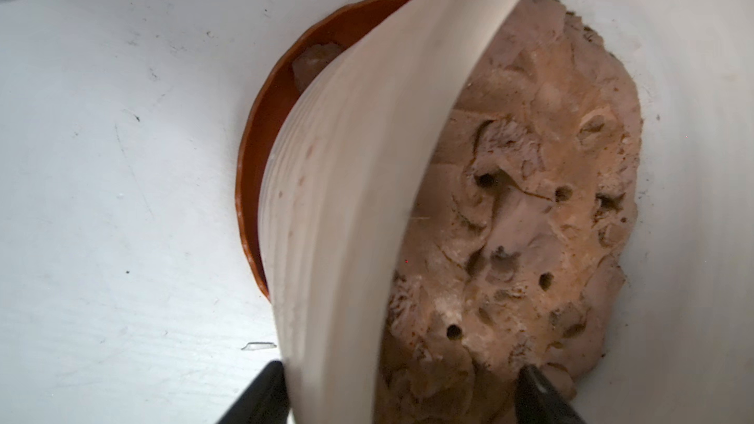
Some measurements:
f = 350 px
lateral/vertical alignment correction for the white bowl located at (713, 391)
In inches, please. Round it. Answer in a sentence.
The end effector points straight at the white bowl located at (713, 391) after shifting 5 inches right and 2 inches down.

If the end effector travels 2.7 inches straight along where it's pointed, does it stop short of the brown saucer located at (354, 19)?
Yes.

Distance and direction, both horizontal and vertical, from the gripper's aim to the brown saucer, in inches? Round it. Answer in a sentence.
The sideways and vertical offset from the gripper's axis to the brown saucer is 1 inch left and 3 inches up.

How much does the wrist need to advance for the fingertips to be even with the white bowl located at (713, 391), in inches? Round it. Answer in a sentence.
For the fingertips to be even with the white bowl located at (713, 391), the arm must advance 1 inch.

